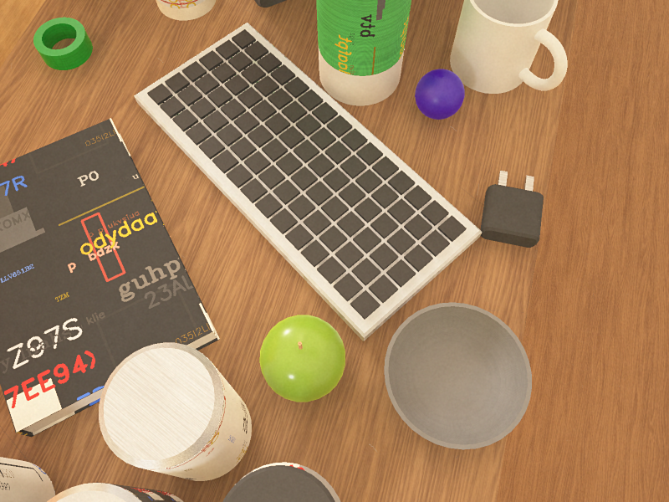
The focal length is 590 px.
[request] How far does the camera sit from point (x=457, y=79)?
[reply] 500 mm
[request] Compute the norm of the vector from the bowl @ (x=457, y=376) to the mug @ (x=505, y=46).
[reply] 272 mm
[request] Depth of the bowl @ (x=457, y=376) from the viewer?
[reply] 431 mm
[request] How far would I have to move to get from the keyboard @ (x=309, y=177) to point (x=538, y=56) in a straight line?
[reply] 259 mm
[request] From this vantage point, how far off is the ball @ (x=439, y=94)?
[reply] 494 mm
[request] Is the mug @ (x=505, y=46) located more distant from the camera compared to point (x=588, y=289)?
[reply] nope
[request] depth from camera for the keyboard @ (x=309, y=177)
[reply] 485 mm
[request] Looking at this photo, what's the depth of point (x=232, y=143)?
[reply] 502 mm
